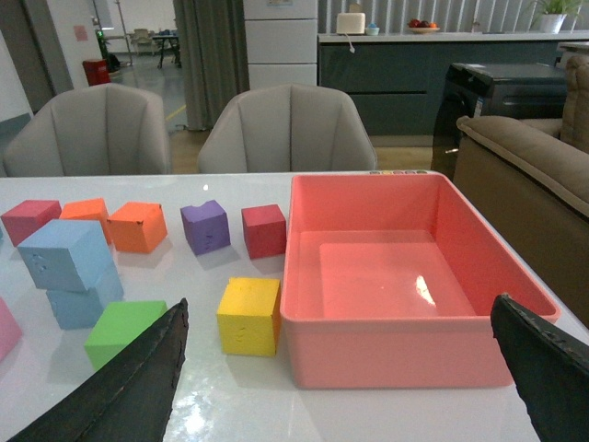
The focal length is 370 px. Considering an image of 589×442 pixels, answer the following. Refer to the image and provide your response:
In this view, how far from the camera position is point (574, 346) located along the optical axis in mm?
76

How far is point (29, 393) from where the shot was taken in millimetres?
376

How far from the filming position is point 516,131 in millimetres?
1345

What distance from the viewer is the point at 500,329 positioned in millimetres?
95

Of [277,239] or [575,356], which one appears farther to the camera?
[277,239]

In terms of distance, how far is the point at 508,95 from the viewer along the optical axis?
5.398 feet

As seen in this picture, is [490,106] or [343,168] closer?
[343,168]

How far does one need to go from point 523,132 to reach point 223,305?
4.488 feet

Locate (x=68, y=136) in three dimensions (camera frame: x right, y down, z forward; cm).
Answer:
(-65.5, -25.6, 104.8)

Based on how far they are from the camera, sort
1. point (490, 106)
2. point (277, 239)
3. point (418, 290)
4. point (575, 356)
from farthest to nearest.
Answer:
point (490, 106)
point (277, 239)
point (418, 290)
point (575, 356)

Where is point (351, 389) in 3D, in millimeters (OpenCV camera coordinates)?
(57, 168, 373)

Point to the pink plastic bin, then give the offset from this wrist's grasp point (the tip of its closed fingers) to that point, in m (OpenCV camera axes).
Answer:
[304,342], offset (0.000, 0.083, 0.231)

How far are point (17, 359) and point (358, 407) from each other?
0.382 m

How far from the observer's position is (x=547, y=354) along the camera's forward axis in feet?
0.258

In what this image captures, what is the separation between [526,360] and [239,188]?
75.3cm

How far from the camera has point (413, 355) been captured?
338mm

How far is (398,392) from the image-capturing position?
368 mm

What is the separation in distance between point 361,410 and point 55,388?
31.7cm
